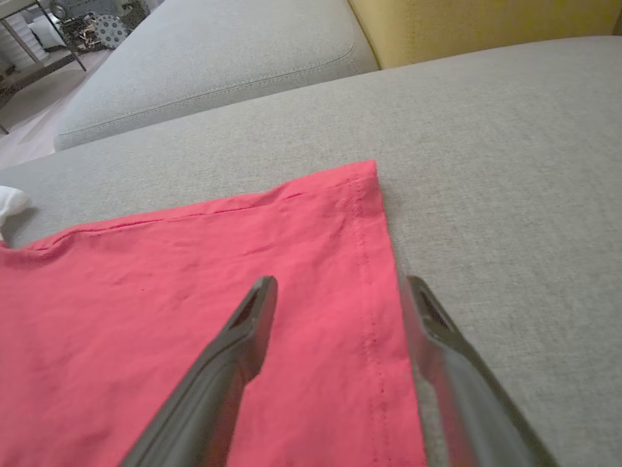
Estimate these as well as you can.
Operator: By what amount is the point at 368,130 deeper than the point at 590,445 in mm?
Robot: My estimate is 145 millimeters.
Operator: what is distance of the point at 350,188 to the camera
I need it in mm.
Robot: Somewhere near 187 millimeters.
Operator: From this vantage point, how far off is the point at 312,172 in mm?
Robot: It's roughly 217 millimeters from the lens.
Operator: Find the real distance, not the image one, between the point at 368,130 and the point at 6,285. I need it in mm.
Robot: 262 millimeters
Operator: Compute the depth of the point at 87,333 in camera coordinates. I need it in mm.
Robot: Maybe 169 millimeters.
